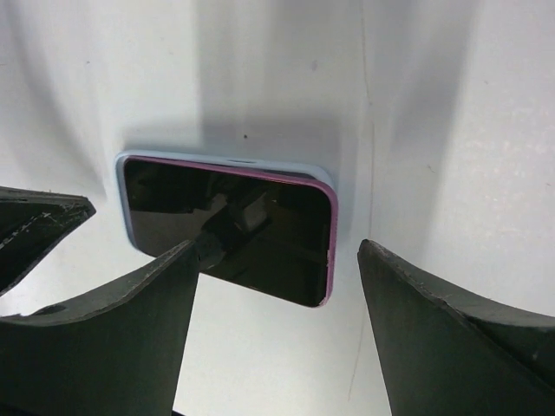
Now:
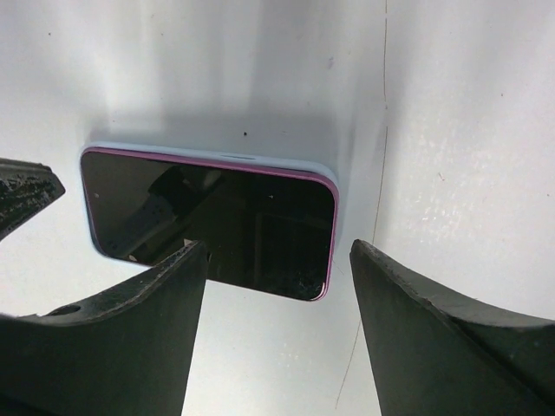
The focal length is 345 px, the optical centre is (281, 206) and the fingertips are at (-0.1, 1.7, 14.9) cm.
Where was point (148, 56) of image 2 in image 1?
[162, 74]
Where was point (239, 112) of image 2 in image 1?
[240, 118]
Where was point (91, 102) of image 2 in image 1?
[122, 117]
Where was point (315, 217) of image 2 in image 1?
[315, 221]
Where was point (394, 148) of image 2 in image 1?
[382, 144]
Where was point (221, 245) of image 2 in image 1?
[232, 247]
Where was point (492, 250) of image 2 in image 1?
[492, 243]
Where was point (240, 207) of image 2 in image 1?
[246, 211]
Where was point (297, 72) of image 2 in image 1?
[289, 77]
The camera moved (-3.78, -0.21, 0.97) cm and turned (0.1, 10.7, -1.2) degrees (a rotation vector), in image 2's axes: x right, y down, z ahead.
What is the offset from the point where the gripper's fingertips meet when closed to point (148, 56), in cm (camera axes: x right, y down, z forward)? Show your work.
In image 1: (162, 74)
Lens distortion: small
Corrected for the turn = (162, 74) rotated by (-0.1, -10.7, 1.2) degrees = (87, 60)
Parallax in x = 87 - 148 = -61 px
Pixels from centre = 87 - 281 = -194 px
Depth = (focal length · move right - pixels from centre · move ahead) / parallax = (345 · (-3.78) - (-194) · 0.97) / (-61) = (-1304.1 - (-188.18)) / (-61) = -1115.92 / (-61) = 18.3 cm
Right of the camera = (x - centre x) · depth / focal length = (148 - 281) · 18.3 / 345 = -7.1 cm
Down from the camera = (y - centre y) · depth / focal length = (56 - 206) · 18.3 / 345 = -8.0 cm
From the fingertips = (right, down, depth) - fingertips = (-7.1, -8.0, 18.3) - (-0.1, 1.7, 14.9) = (-7.0, -9.7, 3.4) cm
Would closing now pinch that exact spot? no
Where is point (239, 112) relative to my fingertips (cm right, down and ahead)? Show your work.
In image 1: (240, 118)
Lens distortion: small
Corrected for the turn = (240, 118) rotated by (-0.1, -10.7, 1.2) degrees = (174, 114)
Parallax in x = 174 - 239 = -65 px
Pixels from centre = 174 - 281 = -107 px
Depth = (focal length · move right - pixels from centre · move ahead) / parallax = (345 · (-3.78) - (-107) · 0.97) / (-65) = (-1304.1 - (-103.79)) / (-65) = -1200.31 / (-65) = 18.5 cm
Right of the camera = (x - centre x) · depth / focal length = (239 - 281) · 18.5 / 345 = -2.3 cm
Down from the camera = (y - centre y) · depth / focal length = (112 - 206) · 18.5 / 345 = -5.0 cm
From the fingertips = (right, down, depth) - fingertips = (-2.3, -5.0, 18.5) - (-0.1, 1.7, 14.9) = (-2.2, -6.7, 3.6) cm
Would closing now pinch that exact spot? no
